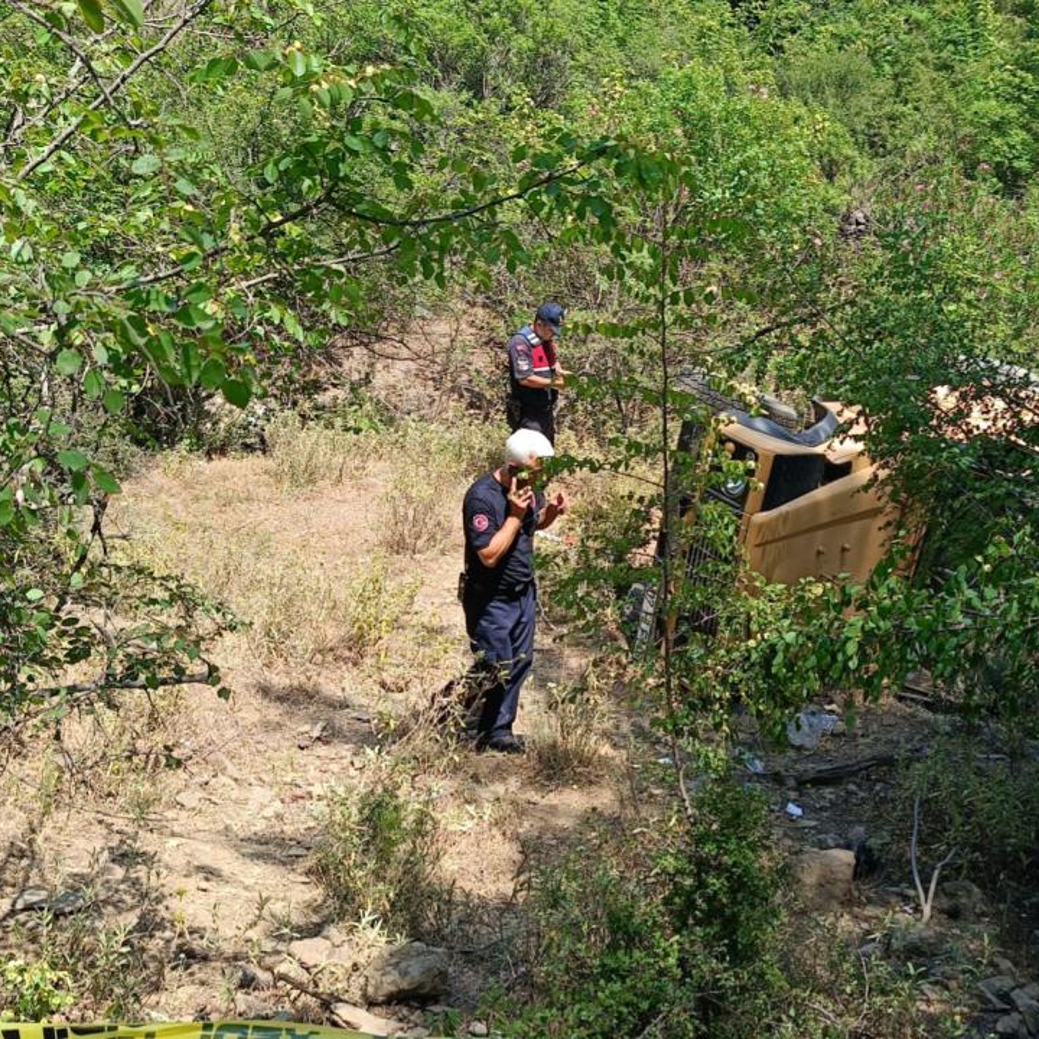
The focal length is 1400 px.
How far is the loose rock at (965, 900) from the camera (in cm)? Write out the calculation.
Opposite edges: (932, 903), (989, 903)
Physical size ~ 23.0 cm
Apparent size = 989 - 932 = 57 px
Distance from the camera = focal length * physical size / apparent size = 1400 * 23.0 / 57 = 564.9 cm
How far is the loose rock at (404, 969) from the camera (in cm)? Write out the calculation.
Opposite edges: (362, 974), (449, 974)
Physical size ~ 29.3 cm
Apparent size = 449 - 362 = 87 px
Distance from the camera = focal length * physical size / apparent size = 1400 * 29.3 / 87 = 471.5 cm
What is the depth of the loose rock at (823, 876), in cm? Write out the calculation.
Opposite edges: (790, 872), (855, 872)
Physical size ~ 26.1 cm
Apparent size = 855 - 790 = 65 px
Distance from the camera = focal length * physical size / apparent size = 1400 * 26.1 / 65 = 562.2 cm
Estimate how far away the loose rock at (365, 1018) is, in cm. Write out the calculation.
Opposite edges: (329, 1008), (402, 1033)
Physical size ~ 25.3 cm
Apparent size = sqrt((402 - 329)**2 + (1033 - 1008)**2) = 77 px
Distance from the camera = focal length * physical size / apparent size = 1400 * 25.3 / 77 = 460.0 cm
